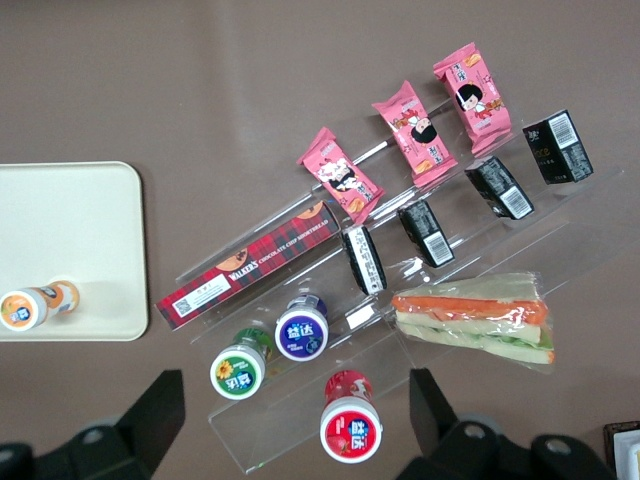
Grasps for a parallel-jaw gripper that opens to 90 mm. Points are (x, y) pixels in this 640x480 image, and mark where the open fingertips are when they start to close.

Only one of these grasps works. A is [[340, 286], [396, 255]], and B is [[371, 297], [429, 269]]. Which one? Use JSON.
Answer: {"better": "A", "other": "slips"}

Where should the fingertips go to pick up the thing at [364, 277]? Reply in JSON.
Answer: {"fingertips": [[341, 264], [385, 250]]}

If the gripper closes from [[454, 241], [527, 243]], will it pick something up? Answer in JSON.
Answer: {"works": false, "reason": "misses"}

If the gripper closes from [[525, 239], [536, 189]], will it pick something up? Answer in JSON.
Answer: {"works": true}

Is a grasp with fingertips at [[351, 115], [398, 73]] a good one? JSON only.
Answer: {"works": false, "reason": "slips"}

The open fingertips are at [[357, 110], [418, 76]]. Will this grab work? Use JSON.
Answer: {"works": false, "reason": "off_balance"}

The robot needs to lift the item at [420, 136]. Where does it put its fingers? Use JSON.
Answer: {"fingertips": [[380, 154], [441, 122]]}

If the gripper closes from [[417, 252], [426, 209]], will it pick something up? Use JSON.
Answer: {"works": false, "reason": "too_narrow"}

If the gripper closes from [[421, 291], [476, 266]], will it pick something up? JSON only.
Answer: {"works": false, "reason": "misses"}

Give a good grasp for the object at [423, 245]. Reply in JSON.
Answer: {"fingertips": [[402, 243], [443, 221]]}

